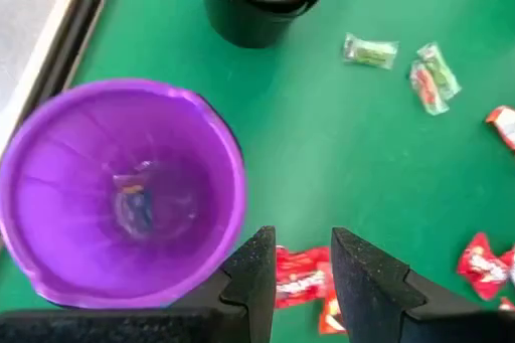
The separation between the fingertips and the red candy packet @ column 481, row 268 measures 39.6 centimetres.
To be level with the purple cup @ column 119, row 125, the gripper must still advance 18.7 centimetres.
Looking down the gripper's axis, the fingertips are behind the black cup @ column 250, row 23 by 27.7 centimetres.
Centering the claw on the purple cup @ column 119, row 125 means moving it 14.7 centimetres to the left and 0.7 centimetres up.
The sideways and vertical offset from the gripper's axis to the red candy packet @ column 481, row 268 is 24.8 centimetres to the right and 18.2 centimetres down.
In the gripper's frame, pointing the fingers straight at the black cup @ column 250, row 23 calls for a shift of 3.7 centimetres to the left and 9.7 centimetres up.
